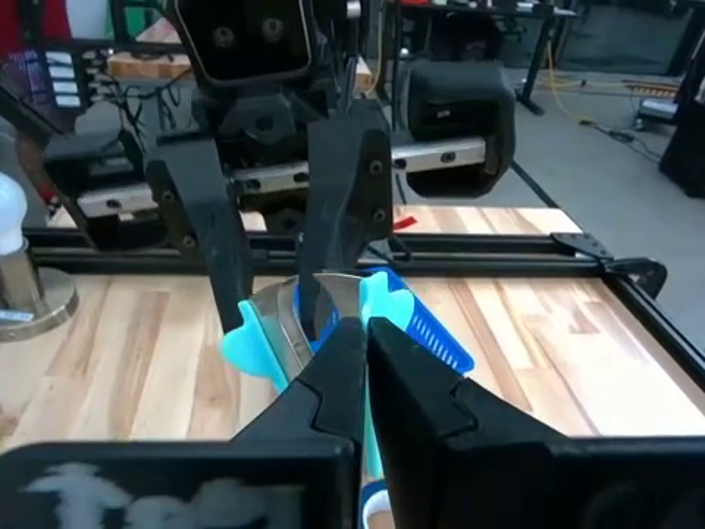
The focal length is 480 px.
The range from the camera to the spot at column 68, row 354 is 43.5 cm.
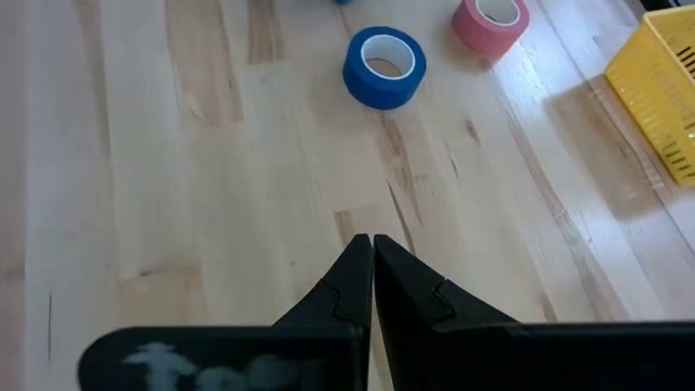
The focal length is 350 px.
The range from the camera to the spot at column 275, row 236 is 22.5 cm.
